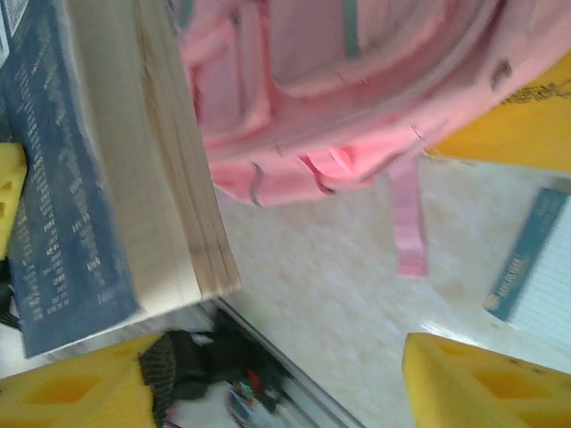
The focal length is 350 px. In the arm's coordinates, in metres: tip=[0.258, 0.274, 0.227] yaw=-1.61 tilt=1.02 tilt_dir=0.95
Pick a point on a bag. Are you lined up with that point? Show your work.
Bag: pixel (357, 80)
Where the gripper would land if lowered vertically: (555, 279)
Offset right in the image: about -0.074 m
Offset up in the image: about 0.127 m
Image right, in the arm's axes = (cos(yaw), sin(yaw)) = (cos(-1.61), sin(-1.61)) = (-0.039, -0.999)
Image up, in the arm's axes = (-sin(yaw), cos(yaw)) = (0.999, -0.039)
Move = offset right * image right + offset up * image up = -0.074 * (-0.039, -0.999) + 0.127 * (0.999, -0.039) = (0.130, 0.069) m
Target = tip + move = (0.258, 0.274) + (0.130, 0.069) = (0.388, 0.343) m
Distance to move = sqrt(0.130^2 + 0.069^2) = 0.147 m
Lined up (within 0.02 m)? 0.147 >= 0.02, so no
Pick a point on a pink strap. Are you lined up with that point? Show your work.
Pink strap: pixel (405, 223)
Where the gripper would land if lowered vertically: (555, 279)
Offset right in the image: about -0.112 m
Offset up in the image: about 0.038 m
Image right, in the arm's axes = (cos(yaw), sin(yaw)) = (cos(-1.61), sin(-1.61)) = (-0.039, -0.999)
Image up, in the arm's axes = (-sin(yaw), cos(yaw)) = (0.999, -0.039)
Move = offset right * image right + offset up * image up = -0.112 * (-0.039, -0.999) + 0.038 * (0.999, -0.039) = (0.042, 0.110) m
Target = tip + move = (0.258, 0.274) + (0.042, 0.110) = (0.300, 0.384) m
Distance to move = sqrt(0.042^2 + 0.110^2) = 0.118 m
Lined up (within 0.02 m)? 0.118 >= 0.02, so no
